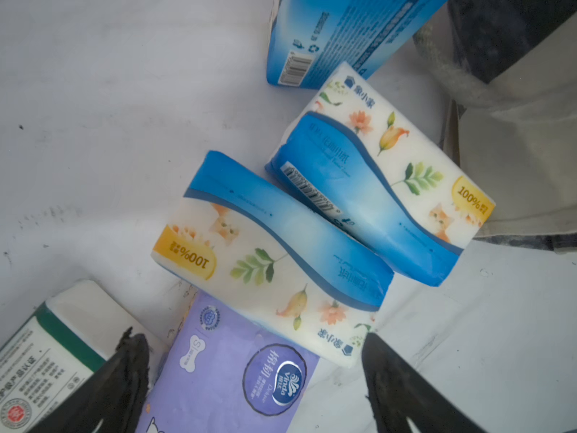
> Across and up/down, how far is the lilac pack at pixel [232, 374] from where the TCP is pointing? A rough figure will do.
Left: 0.02 meters and down: 0.08 meters.
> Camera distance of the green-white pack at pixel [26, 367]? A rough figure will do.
0.15 meters.
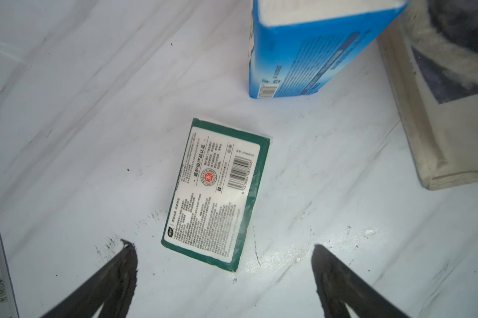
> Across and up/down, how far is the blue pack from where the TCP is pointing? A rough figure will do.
Right: 0.06 meters and up: 0.09 meters.
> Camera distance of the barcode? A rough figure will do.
0.19 meters.
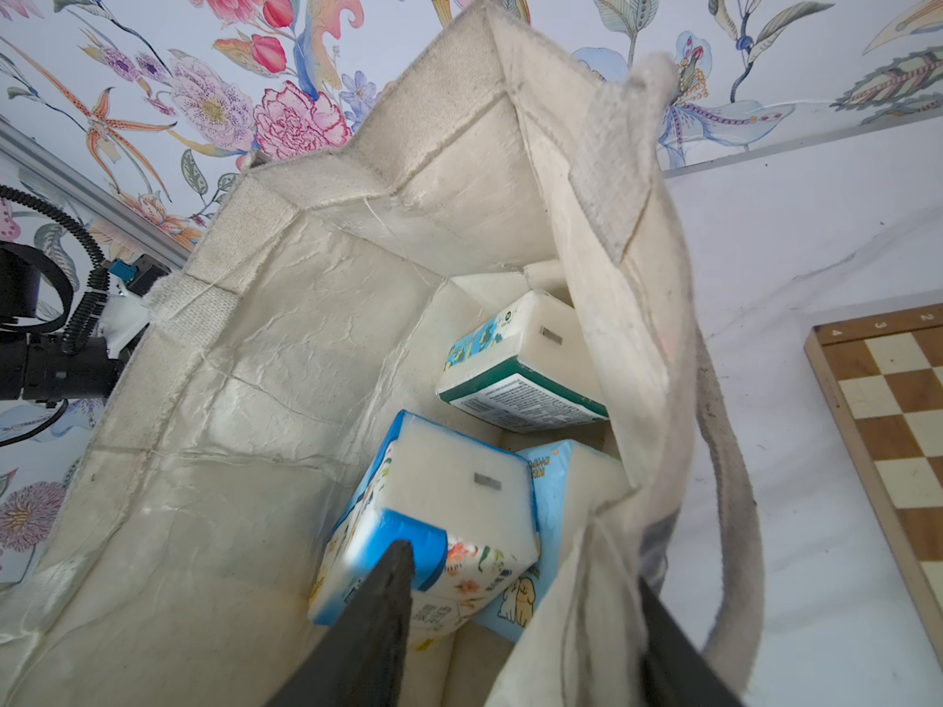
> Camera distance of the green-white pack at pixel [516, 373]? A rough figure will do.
0.23 meters.
